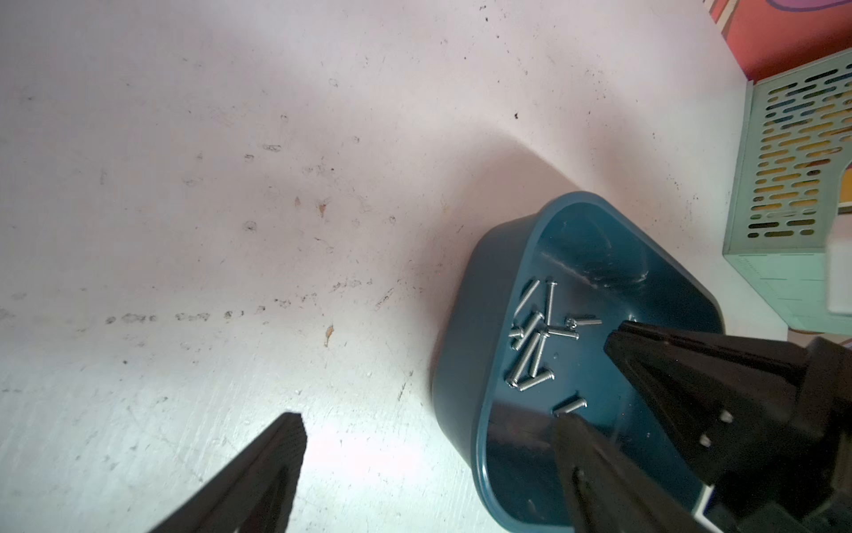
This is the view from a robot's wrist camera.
What's the depth of the screws near (532,345) in this frame? Use centimeters. Maybe 22.5 cm.
